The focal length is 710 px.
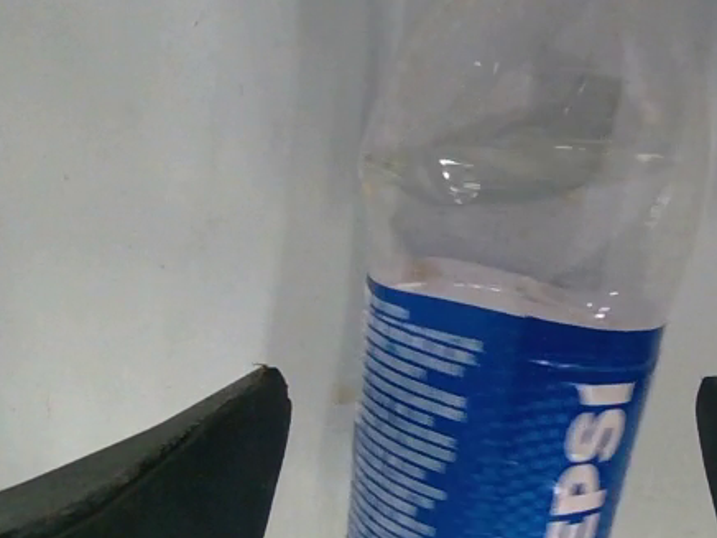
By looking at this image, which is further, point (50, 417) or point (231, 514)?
point (50, 417)

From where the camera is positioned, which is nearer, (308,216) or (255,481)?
(255,481)

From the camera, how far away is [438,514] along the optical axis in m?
0.140

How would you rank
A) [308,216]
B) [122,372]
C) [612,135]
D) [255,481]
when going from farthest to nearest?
[122,372] > [308,216] > [612,135] > [255,481]

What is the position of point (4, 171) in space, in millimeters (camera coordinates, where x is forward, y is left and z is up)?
(194, 85, 23)

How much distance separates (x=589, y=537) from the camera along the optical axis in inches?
5.66

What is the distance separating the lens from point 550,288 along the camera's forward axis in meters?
0.175

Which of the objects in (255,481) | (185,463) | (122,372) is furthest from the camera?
(122,372)

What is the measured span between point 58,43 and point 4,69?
0.015 meters

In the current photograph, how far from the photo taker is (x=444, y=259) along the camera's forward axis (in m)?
0.178

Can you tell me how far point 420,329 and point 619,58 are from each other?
0.080 m

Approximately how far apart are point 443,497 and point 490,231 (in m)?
0.068

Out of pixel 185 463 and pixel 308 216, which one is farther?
pixel 308 216

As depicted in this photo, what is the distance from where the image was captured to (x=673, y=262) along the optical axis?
0.547ft

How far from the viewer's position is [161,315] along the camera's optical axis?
0.197 meters

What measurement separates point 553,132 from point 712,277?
0.055 metres

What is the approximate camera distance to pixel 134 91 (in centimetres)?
18.2

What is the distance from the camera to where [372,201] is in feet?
0.584

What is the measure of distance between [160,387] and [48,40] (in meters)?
0.089

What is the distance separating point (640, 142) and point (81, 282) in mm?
146

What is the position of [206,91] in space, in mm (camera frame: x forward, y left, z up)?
(179, 34, 41)

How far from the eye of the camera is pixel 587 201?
16.7cm

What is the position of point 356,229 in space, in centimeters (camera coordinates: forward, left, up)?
(18.1, 0.0, 1.0)
